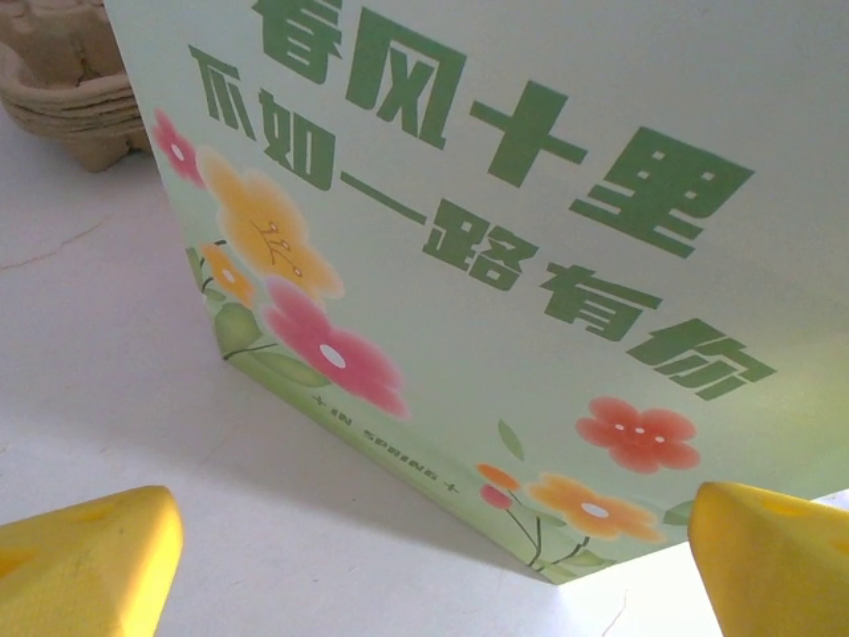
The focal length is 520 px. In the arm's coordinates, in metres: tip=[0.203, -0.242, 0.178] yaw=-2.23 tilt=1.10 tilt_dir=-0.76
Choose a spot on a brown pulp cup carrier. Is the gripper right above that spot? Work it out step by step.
Brown pulp cup carrier: at (66, 92)
Where the gripper would land: (360, 625)
Offset right in the picture ≈ -0.182 m
Offset up in the picture ≈ 0.240 m
Picture right, in the arm's axes = (cos(yaw), sin(yaw)) = (cos(-2.23), sin(-2.23)) = (-0.612, -0.790)
Picture up, in the arm's axes = (-sin(yaw), cos(yaw)) = (0.790, -0.612)
Move = offset right × picture right + offset up × picture up = -0.182 × (-0.612, -0.790) + 0.240 × (0.790, -0.612) = (0.301, -0.003) m
Target = tip + move = (0.203, -0.242) + (0.301, -0.003) = (0.504, -0.245) m
Length of the move = √(0.301² + (-0.003)²) = 0.301 m
Lined up (within 0.02 m)? 0.301 ≥ 0.02, so no
